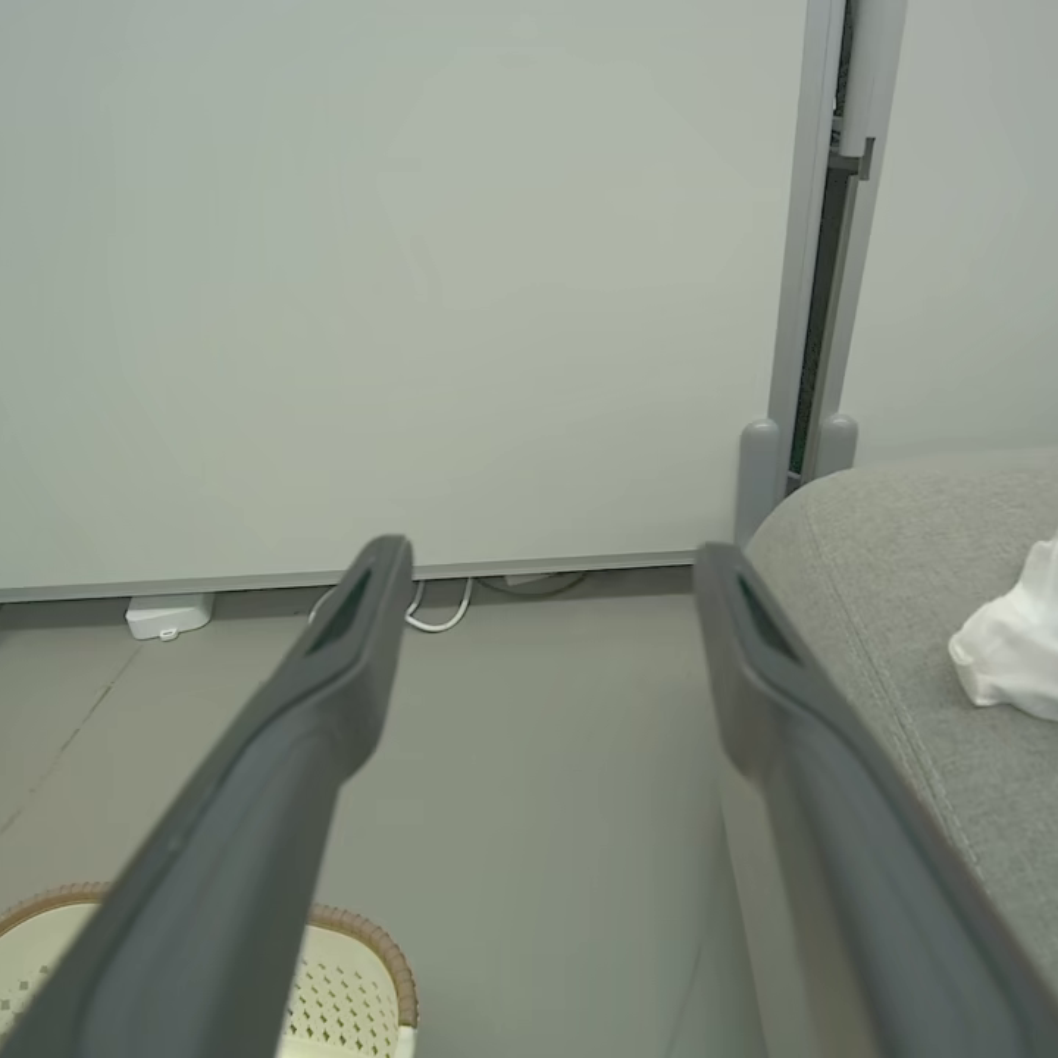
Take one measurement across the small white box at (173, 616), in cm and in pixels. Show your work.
Actual size ≈ 9.8 cm
Edges: (127, 620), (210, 614)
Size in the image = √((210 - 127)² + (620 - 614)²) = 83 px
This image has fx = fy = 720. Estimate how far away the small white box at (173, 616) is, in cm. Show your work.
Depth = focal length · actual size / size in the image = 720 · 9.8 / 83 = 85.0 cm
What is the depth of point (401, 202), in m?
0.62
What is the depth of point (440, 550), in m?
0.83
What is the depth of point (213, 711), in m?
0.78
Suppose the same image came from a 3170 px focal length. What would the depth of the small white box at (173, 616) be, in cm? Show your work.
Depth = focal length · actual size / size in the image = 3170 · 9.8 / 83 = 374.3 cm
